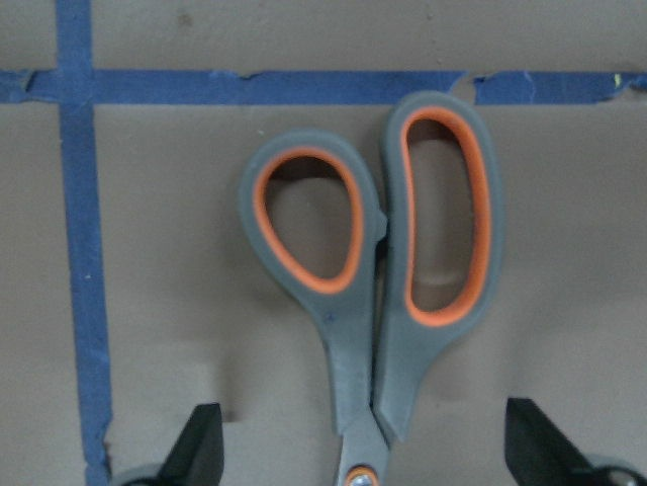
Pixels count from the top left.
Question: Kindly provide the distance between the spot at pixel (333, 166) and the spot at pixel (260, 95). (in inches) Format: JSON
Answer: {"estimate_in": 1.2}

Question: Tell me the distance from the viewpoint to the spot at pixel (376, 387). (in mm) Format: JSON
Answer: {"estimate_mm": 148}

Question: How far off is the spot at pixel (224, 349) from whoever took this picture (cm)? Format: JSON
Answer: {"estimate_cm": 14.8}

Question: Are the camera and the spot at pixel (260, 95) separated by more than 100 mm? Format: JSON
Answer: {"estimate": true}

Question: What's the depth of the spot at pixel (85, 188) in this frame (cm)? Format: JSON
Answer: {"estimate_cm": 14.0}

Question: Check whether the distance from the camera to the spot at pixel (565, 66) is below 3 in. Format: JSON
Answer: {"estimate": false}

